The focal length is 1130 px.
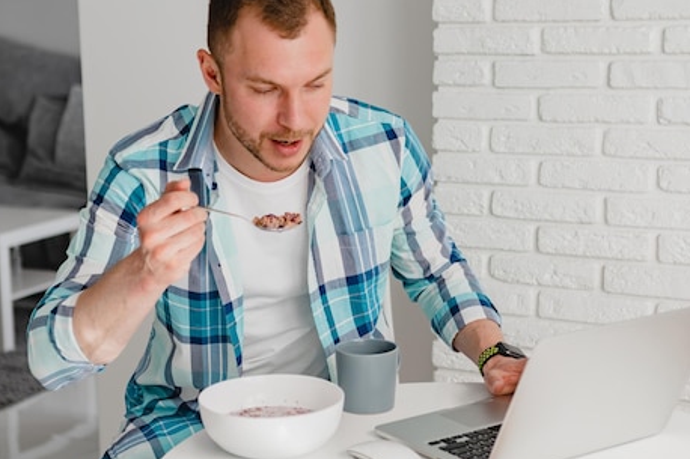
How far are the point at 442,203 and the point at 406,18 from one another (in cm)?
43

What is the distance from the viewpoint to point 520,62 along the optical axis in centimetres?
222

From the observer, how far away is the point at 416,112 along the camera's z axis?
8.13ft

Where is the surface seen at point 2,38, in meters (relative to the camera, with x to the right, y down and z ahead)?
(-1.71, -0.95, 5.59)

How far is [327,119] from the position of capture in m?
1.76

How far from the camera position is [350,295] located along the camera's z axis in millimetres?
1728

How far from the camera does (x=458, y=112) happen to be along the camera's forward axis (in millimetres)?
2276

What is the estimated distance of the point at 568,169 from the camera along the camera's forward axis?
2.21 metres

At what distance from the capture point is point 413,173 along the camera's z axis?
1.82 meters

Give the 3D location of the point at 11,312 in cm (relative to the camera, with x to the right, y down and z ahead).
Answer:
(-123, 31, 414)

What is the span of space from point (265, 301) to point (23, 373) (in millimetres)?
2417

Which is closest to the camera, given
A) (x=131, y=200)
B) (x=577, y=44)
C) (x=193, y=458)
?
(x=193, y=458)

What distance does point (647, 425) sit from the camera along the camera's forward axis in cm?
136

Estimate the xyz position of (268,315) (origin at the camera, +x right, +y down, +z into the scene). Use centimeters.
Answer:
(-11, 13, 171)

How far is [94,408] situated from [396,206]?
209 centimetres

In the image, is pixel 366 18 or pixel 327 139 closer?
pixel 327 139

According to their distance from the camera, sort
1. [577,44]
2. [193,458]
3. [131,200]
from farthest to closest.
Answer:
1. [577,44]
2. [131,200]
3. [193,458]

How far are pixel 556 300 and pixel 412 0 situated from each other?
27.9 inches

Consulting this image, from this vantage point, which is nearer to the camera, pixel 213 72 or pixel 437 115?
pixel 213 72

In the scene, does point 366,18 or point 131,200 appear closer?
point 131,200

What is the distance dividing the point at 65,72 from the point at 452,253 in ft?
12.7

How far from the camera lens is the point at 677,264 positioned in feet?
7.07

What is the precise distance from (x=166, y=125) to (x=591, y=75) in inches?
34.6
